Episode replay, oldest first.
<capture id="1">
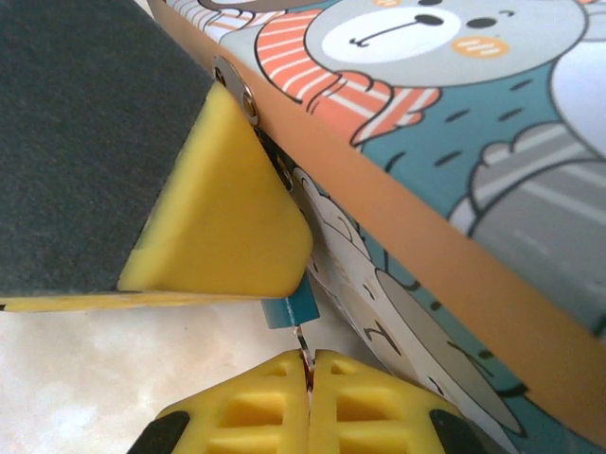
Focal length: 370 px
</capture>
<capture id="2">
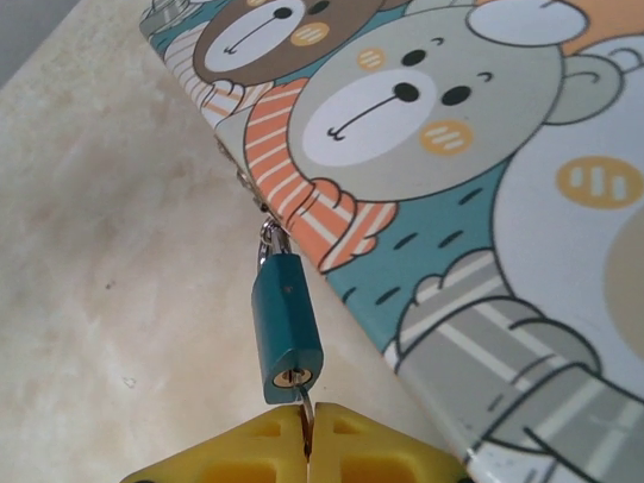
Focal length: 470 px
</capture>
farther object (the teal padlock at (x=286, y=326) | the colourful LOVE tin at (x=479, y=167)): the teal padlock
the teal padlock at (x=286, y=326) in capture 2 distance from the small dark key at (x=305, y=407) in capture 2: 1.6cm
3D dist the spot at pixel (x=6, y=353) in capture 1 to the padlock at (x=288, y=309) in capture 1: 11.0cm
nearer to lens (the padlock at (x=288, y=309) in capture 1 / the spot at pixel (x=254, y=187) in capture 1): the spot at pixel (x=254, y=187) in capture 1
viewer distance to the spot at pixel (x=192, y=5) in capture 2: 13.2cm
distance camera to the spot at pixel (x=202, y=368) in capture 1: 11.8cm
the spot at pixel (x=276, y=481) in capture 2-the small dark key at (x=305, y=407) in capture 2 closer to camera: the spot at pixel (x=276, y=481) in capture 2
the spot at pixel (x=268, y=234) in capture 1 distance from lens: 6.9cm
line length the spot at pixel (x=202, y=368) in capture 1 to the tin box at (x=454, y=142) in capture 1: 10.6cm
